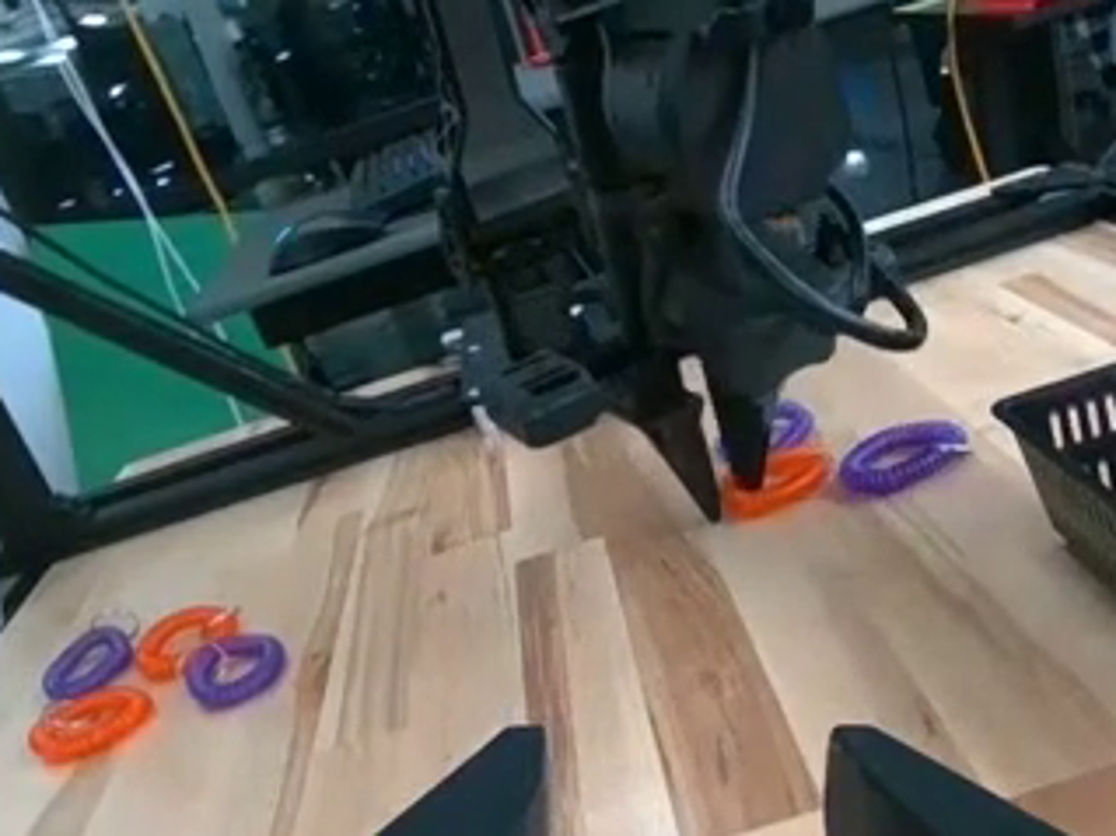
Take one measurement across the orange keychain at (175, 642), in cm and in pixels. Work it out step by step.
True span ≈ 4.7 cm
Endpoints: (140, 669), (218, 610)
Apparent span = √((218 - 140)² + (669 - 610)²) = 98 px
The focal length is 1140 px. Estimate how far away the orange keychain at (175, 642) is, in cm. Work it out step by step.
Depth = focal length · true span / apparent span = 1140 · 4.7 / 98 = 54.7 cm
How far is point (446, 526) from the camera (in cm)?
60.6
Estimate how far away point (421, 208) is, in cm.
116.4
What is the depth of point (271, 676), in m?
0.51
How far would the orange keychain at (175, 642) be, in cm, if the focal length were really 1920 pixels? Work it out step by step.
Depth = focal length · true span / apparent span = 1920 · 4.7 / 98 = 92.1 cm
